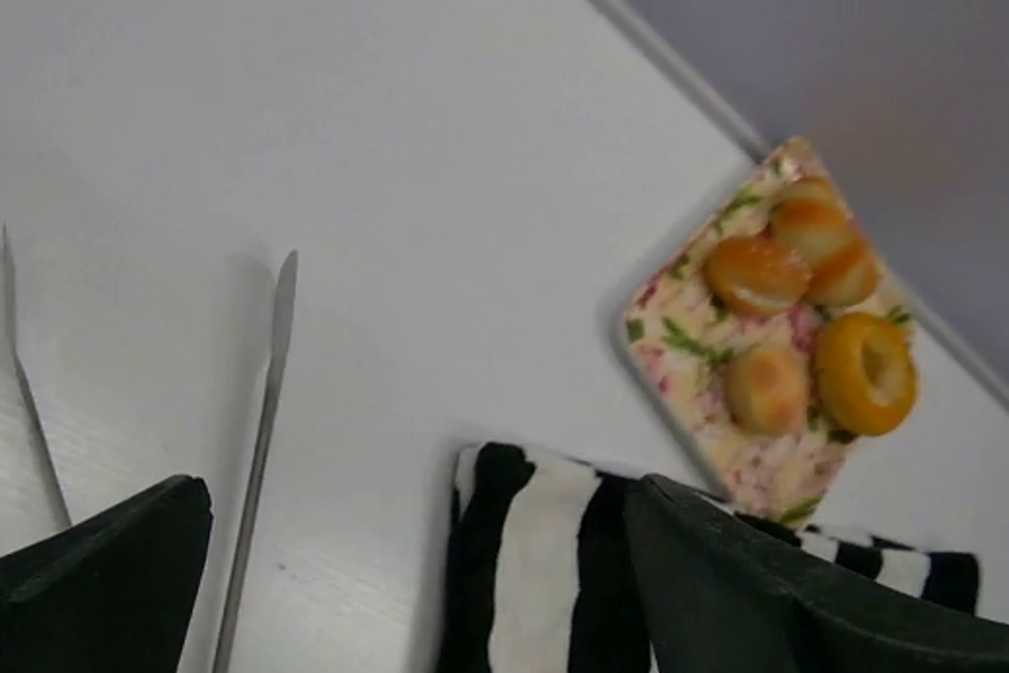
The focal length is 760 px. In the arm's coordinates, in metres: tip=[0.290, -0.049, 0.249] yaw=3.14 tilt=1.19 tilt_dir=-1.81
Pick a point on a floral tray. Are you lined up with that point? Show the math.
Floral tray: at (681, 335)
Going straight down, the gripper lands at: (183, 550)
Error right in the picture ≈ 0.324 m
Error up in the picture ≈ 0.153 m
Picture right, in the arm's axes = (cos(yaw), sin(yaw)) = (cos(3.14), sin(3.14)) = (-1.000, 0.002)
Picture up, in the arm's axes = (-sin(yaw), cos(yaw)) = (-0.002, -1.000)
Move = error right × picture right + error up × picture up = 0.324 × (-1.000, 0.002) + 0.153 × (-0.002, -1.000) = (-0.324, -0.152) m
New position = tip + move = (0.290, -0.049) + (-0.324, -0.152) = (-0.034, -0.201) m
Distance to move = √((-0.324)² + (-0.152)²) = 0.358 m
Lined up (within 0.02 m)? 0.358 ≥ 0.02, so no
